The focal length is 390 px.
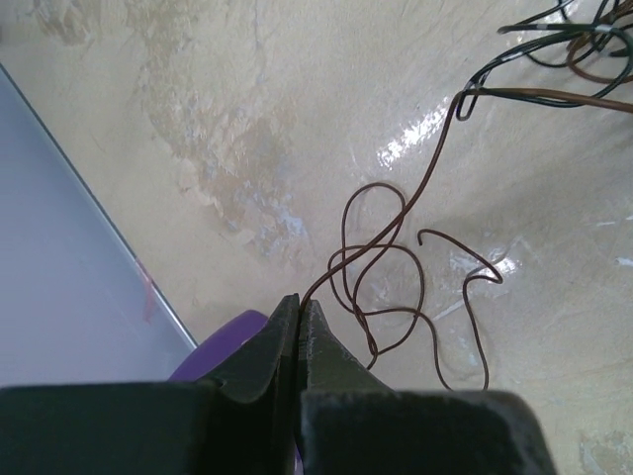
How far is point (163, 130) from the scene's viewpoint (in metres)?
0.275

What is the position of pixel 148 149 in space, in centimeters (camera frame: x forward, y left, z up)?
(28.8, 13.1, 6.8)

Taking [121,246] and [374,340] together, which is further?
[121,246]

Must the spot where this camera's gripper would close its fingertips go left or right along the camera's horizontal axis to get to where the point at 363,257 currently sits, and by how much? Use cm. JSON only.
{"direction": "right", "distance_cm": 3.2}

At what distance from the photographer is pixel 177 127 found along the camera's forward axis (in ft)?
0.880

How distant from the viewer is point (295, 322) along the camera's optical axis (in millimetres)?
114

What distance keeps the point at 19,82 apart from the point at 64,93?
0.066 meters

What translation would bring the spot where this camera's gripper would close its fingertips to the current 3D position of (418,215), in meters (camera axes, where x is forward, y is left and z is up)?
(0.058, -0.059, 0.038)

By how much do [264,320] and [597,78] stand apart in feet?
0.757

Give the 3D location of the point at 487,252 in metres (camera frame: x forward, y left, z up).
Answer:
(0.195, -0.083, -0.006)

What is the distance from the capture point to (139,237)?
32.3 centimetres

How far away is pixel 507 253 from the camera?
7.49 inches

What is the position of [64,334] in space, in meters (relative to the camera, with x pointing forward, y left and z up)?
(0.321, 0.217, -0.079)

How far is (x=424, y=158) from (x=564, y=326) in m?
0.107

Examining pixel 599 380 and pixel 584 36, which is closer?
pixel 584 36

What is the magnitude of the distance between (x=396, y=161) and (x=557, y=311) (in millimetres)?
109

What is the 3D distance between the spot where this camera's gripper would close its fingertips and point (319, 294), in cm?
10.5

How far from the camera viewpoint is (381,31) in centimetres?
18.8

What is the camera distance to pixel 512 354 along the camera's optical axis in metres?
0.204

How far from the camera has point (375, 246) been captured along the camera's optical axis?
22.4 cm

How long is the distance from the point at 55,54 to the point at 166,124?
0.128 m

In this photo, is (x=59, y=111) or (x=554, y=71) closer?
(x=554, y=71)

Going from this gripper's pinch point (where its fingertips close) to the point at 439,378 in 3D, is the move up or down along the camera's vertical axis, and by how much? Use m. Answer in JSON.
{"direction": "down", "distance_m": 0.058}

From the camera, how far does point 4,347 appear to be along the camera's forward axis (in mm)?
290

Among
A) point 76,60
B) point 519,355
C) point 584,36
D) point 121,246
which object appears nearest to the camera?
point 584,36

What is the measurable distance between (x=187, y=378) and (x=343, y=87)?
0.190m

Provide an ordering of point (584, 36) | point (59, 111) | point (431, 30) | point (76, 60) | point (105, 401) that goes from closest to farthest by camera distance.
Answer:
point (105, 401), point (584, 36), point (431, 30), point (76, 60), point (59, 111)
